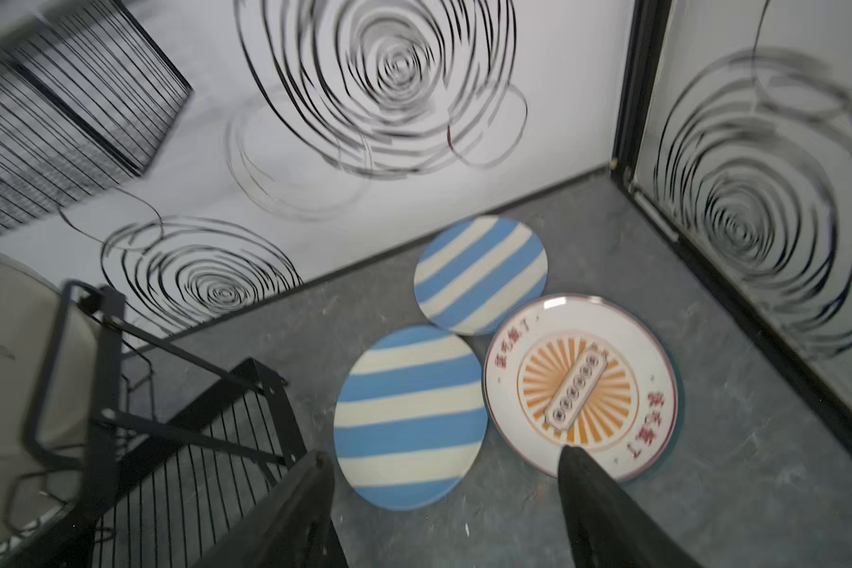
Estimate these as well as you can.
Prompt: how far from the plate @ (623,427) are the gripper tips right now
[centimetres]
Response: 30.6 centimetres

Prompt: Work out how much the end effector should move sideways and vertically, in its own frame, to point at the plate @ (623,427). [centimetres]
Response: right 18.1 centimetres; down 18.0 centimetres

